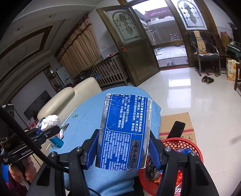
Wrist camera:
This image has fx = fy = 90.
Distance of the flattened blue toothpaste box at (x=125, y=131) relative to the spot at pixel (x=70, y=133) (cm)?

64.4 cm or so.

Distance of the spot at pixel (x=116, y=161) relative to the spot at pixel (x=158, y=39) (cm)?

285.0 cm or so.

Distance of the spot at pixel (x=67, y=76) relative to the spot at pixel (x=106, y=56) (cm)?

303.8 cm or so.

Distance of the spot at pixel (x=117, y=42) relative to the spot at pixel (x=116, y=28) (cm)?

39.0 cm or so.

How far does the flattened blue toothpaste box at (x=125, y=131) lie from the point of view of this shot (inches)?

It's roughly 3.6 in from the lens.

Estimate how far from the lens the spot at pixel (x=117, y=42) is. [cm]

Roughly 160.1 cm from the viewpoint.

